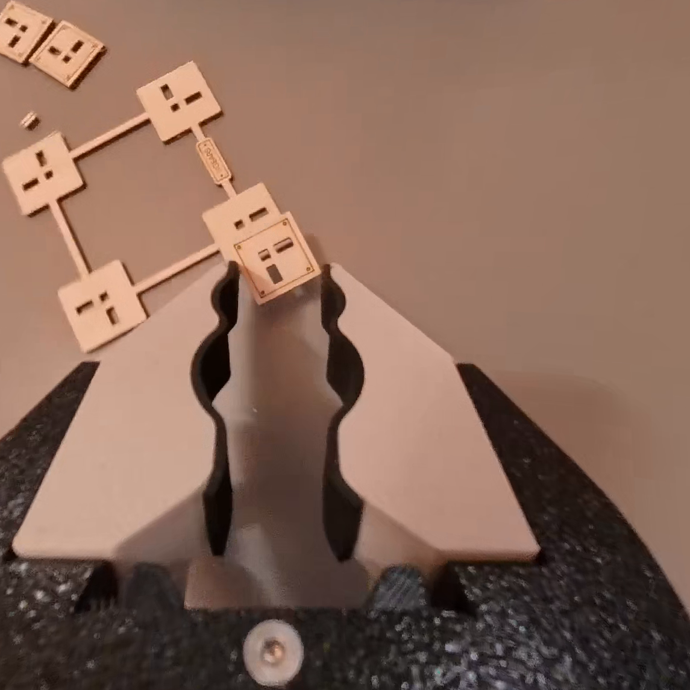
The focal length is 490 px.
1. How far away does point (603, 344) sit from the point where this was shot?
170 mm
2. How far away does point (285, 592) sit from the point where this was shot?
154 mm
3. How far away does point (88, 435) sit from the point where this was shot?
75 mm
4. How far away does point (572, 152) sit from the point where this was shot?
179 mm
